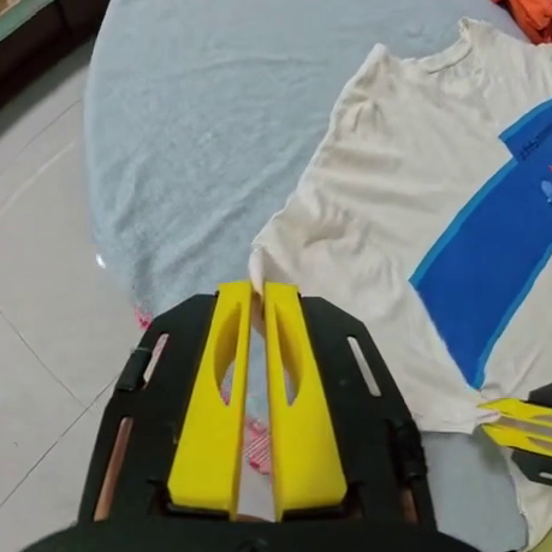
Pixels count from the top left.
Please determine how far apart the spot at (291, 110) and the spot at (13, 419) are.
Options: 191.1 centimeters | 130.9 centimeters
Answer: 130.9 centimeters
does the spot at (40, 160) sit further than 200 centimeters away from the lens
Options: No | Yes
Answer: No
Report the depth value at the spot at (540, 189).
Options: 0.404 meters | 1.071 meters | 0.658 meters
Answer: 0.404 meters
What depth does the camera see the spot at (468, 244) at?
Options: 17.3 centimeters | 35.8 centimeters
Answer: 35.8 centimeters
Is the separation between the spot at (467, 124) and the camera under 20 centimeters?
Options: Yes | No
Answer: No
